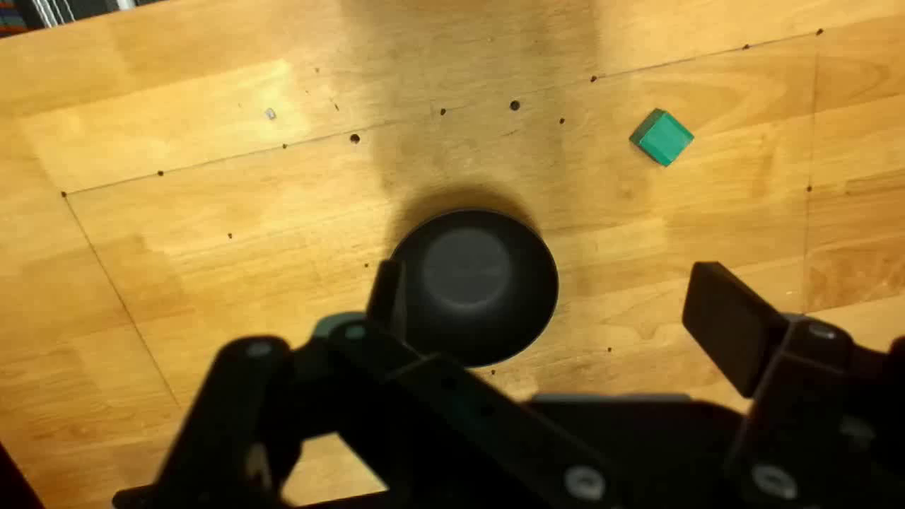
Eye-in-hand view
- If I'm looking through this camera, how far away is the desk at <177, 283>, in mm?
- 497 mm.
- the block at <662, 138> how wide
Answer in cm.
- 4.3 cm.
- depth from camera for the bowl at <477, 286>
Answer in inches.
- 19.8 in.
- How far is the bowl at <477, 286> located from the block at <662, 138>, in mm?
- 212 mm.
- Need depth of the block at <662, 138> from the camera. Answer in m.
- 0.448 m.
